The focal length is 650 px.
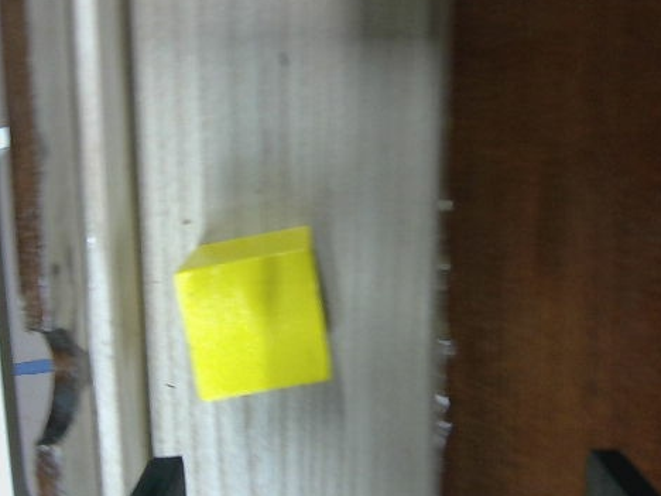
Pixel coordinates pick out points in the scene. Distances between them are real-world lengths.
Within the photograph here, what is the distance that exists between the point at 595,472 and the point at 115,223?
169 millimetres

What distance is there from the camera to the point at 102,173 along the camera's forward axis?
224mm

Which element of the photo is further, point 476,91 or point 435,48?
point 435,48

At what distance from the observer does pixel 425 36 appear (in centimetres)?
23.7

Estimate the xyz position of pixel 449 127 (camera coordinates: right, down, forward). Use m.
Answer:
(0.039, -0.040, 0.215)

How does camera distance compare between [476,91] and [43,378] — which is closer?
[476,91]

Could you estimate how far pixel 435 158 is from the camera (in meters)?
0.245

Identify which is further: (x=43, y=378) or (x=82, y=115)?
(x=43, y=378)

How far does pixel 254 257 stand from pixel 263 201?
1.25 inches

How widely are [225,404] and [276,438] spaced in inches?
0.97

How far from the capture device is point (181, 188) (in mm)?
244

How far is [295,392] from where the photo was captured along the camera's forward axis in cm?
25.7

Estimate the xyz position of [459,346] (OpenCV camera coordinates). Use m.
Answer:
(0.044, 0.034, 0.225)

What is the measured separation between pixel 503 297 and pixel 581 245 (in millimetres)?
31

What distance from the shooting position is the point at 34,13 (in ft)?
0.667

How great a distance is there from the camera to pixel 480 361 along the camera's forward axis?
227 millimetres

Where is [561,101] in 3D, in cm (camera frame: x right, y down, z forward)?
(7.6, -4.8, 21.4)

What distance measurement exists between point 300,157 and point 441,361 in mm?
90

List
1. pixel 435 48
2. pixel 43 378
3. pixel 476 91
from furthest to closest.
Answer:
pixel 43 378
pixel 435 48
pixel 476 91

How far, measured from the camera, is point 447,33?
0.699 ft

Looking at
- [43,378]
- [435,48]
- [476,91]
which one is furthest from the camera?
[43,378]

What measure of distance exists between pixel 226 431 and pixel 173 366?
0.110 ft

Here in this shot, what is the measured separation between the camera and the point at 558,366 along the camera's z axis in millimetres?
228
